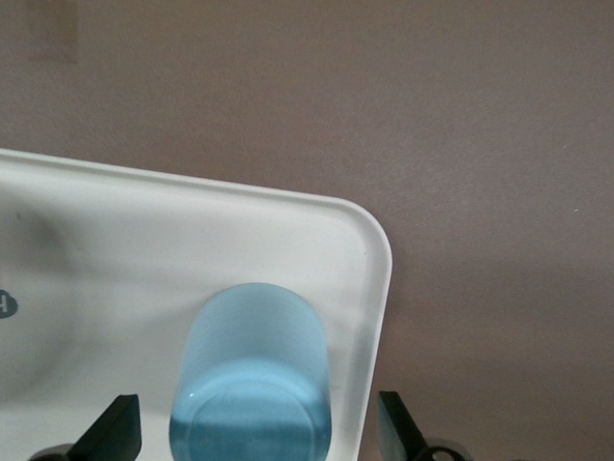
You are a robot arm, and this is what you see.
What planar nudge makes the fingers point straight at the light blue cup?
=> Left: 0.0 cm, up: 1.9 cm
